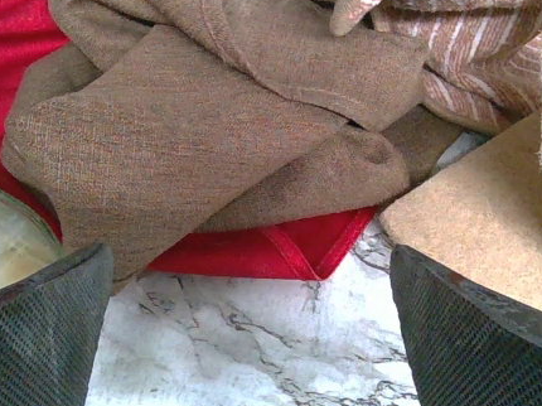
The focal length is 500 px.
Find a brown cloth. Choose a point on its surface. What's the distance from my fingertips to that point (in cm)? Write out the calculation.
Where the fingertips would meet: pixel (233, 254), depth ≈ 15.0 cm
Brown cloth: pixel (202, 98), depth ≈ 21.1 cm
Ahead = object depth - fingertip depth = 21.1 - 15.0 = 6.1 cm
Right of the fingertips ≈ -1.6 cm
Down from the fingertips ≈ -5.9 cm
Distance = sqrt(ahead^2 + right^2 + down^2) = sqrt(6.1^2 + (-1.6)^2 + (-5.9)^2) = 8.6 cm
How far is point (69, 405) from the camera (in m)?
0.118
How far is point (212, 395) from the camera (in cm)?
20.2
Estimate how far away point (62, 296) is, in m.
0.114
